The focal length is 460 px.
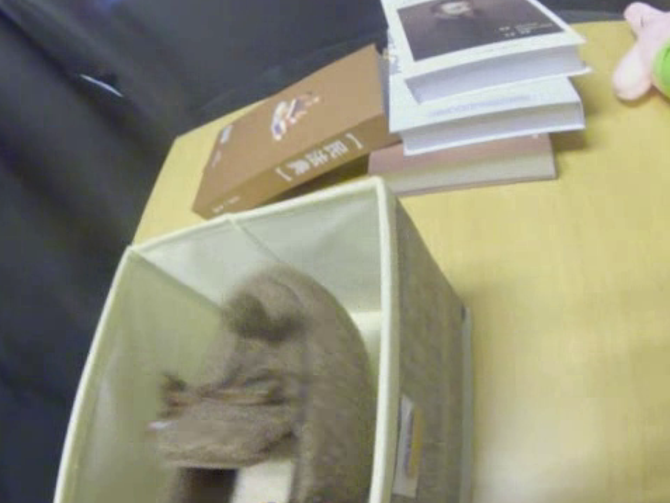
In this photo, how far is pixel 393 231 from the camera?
0.692 ft

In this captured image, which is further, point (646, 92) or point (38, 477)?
point (38, 477)

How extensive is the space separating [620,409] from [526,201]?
220 mm

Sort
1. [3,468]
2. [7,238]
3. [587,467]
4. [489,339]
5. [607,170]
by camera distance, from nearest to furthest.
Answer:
[587,467]
[489,339]
[607,170]
[3,468]
[7,238]

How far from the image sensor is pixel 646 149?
36.4 centimetres

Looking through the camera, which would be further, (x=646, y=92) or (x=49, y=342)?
(x=49, y=342)

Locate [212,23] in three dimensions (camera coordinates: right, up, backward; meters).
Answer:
(-0.215, 0.512, -0.760)

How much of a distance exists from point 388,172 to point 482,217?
10.1 centimetres

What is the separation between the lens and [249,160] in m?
0.546

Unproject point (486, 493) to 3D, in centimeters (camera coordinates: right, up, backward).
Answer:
(10.5, -17.7, -25.3)

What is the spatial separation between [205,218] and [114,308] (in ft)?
0.990

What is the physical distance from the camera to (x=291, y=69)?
0.862m

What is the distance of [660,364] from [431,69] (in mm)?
325

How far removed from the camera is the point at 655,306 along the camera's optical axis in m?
0.279

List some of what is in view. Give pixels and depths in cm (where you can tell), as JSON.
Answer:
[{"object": "fuzzy brown shoe", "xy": [277, 389]}, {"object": "open storage box", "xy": [122, 377], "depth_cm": 28.3}, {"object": "brown book", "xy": [291, 144], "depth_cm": 50.0}]

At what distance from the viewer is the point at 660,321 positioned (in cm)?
27.0

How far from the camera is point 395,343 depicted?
175 mm

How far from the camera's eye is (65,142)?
769 mm
